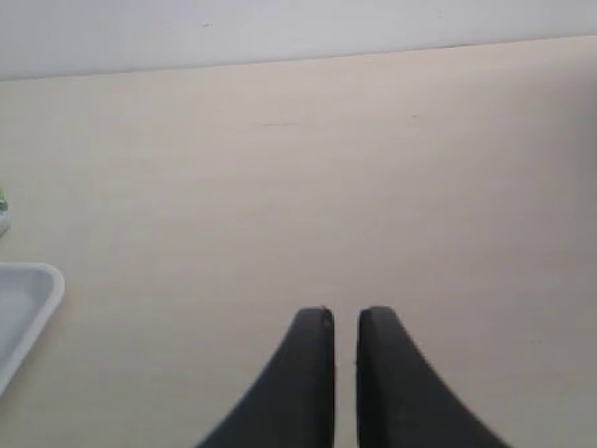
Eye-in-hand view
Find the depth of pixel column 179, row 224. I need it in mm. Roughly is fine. 471 millimetres
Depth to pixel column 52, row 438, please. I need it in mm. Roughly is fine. 340 millimetres
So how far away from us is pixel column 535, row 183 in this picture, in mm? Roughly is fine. 471 millimetres
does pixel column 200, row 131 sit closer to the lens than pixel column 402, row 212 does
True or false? false
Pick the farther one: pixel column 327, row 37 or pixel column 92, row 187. pixel column 327, row 37
